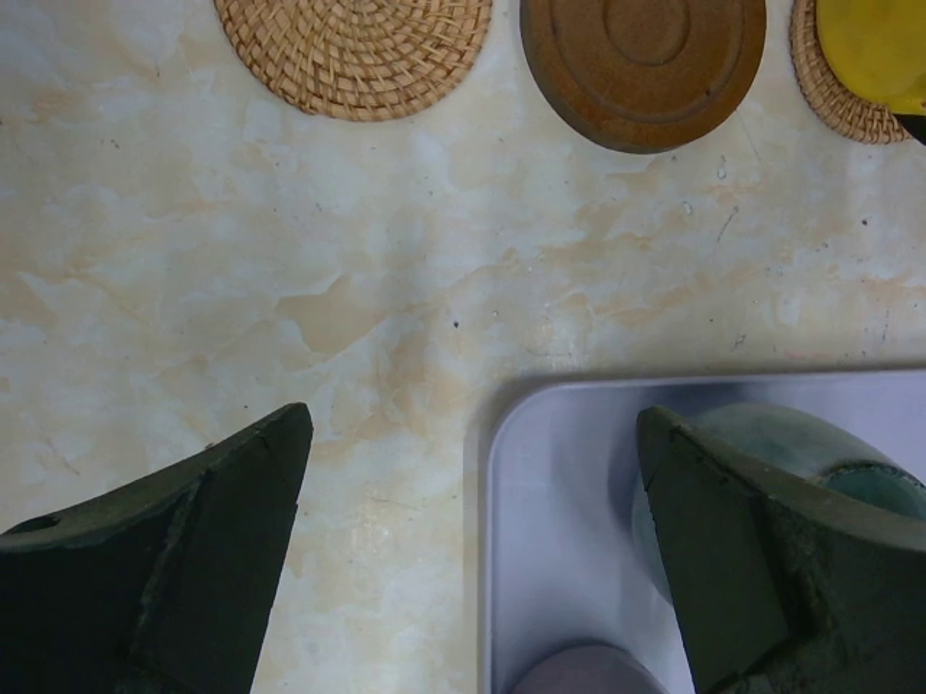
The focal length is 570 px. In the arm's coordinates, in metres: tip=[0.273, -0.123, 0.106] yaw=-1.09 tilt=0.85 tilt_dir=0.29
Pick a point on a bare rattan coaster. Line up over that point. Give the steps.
Bare rattan coaster: at (355, 51)
Where the gripper would land: (431, 385)
Offset right in the image ≈ -0.031 m
Offset up in the image ≈ 0.131 m
Image right, in the arm's axes = (cos(yaw), sin(yaw)) = (cos(-1.09), sin(-1.09)) = (0.462, -0.887)
Image up, in the arm's axes = (-sin(yaw), cos(yaw)) = (0.887, 0.462)
Move = offset right × image right + offset up × image up = -0.031 × (0.462, -0.887) + 0.131 × (0.887, 0.462) = (0.102, 0.088) m
Goal = tip + move = (0.273, -0.123) + (0.102, 0.088) = (0.375, -0.035) m
Distance to move = √(0.102² + 0.088²) = 0.135 m
Lined up to begin with (within 0.02 m)? 0.135 ≥ 0.02, so no
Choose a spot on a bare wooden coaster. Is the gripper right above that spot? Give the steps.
Bare wooden coaster: at (644, 65)
Where the gripper would land: (431, 385)
Offset right in the image ≈ 0.090 m
Offset up in the image ≈ 0.135 m
Image right, in the arm's axes = (cos(yaw), sin(yaw)) = (cos(-1.09), sin(-1.09)) = (0.462, -0.887)
Image up, in the arm's axes = (-sin(yaw), cos(yaw)) = (0.887, 0.462)
Move = offset right × image right + offset up × image up = 0.090 × (0.462, -0.887) + 0.135 × (0.887, 0.462) = (0.161, -0.017) m
Goal = tip + move = (0.273, -0.123) + (0.161, -0.017) = (0.434, -0.140) m
Distance to move = √(0.161² + (-0.017)²) = 0.162 m
Lined up (within 0.02 m)? 0.162 ≥ 0.02, so no
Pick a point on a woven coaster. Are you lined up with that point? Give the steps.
Woven coaster: at (831, 87)
Where the gripper would land: (431, 385)
Offset right in the image ≈ 0.186 m
Offset up in the image ≈ 0.135 m
Image right, in the arm's axes = (cos(yaw), sin(yaw)) = (cos(-1.09), sin(-1.09)) = (0.462, -0.887)
Image up, in the arm's axes = (-sin(yaw), cos(yaw)) = (0.887, 0.462)
Move = offset right × image right + offset up × image up = 0.186 × (0.462, -0.887) + 0.135 × (0.887, 0.462) = (0.206, -0.103) m
Goal = tip + move = (0.273, -0.123) + (0.206, -0.103) = (0.479, -0.226) m
Distance to move = √(0.206² + (-0.103)²) = 0.230 m
Lined up (within 0.02 m)? 0.230 ≥ 0.02, so no
